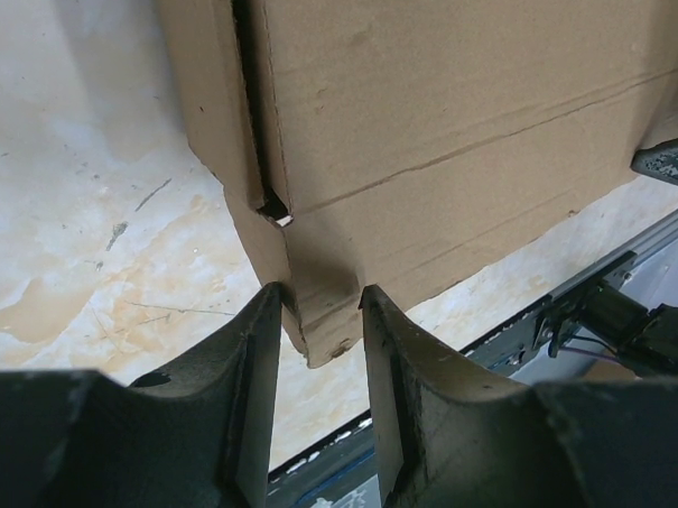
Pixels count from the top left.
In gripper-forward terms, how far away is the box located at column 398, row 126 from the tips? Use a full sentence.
Depth-wise, along the approach, the box located at column 398, row 126 lies in front of the fingers by 3.0 cm.

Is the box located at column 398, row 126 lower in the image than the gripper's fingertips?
No.

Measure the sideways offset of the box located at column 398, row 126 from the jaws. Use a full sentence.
Lining my fingers up with the box located at column 398, row 126 takes a sideways move of 2.1 cm right.

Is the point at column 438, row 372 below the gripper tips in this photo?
Yes.

